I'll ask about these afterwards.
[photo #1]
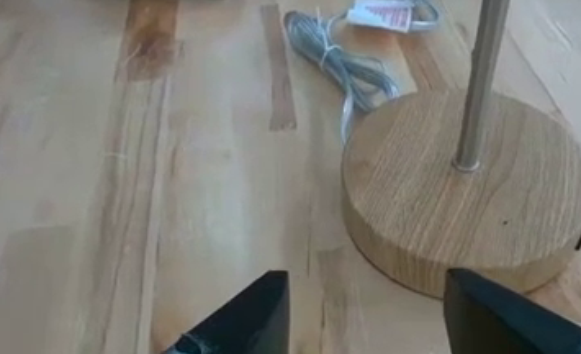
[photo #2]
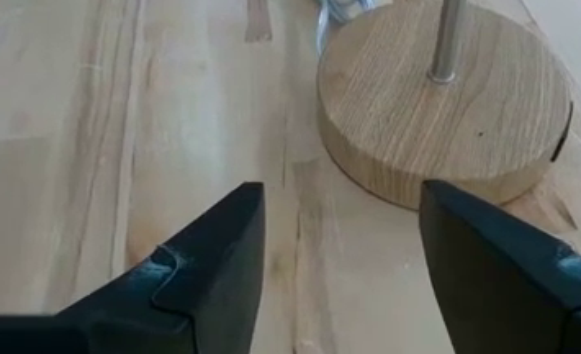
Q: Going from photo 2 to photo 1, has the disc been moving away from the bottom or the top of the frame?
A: The top
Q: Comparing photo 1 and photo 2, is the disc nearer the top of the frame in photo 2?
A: Yes
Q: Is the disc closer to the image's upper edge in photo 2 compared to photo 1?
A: Yes
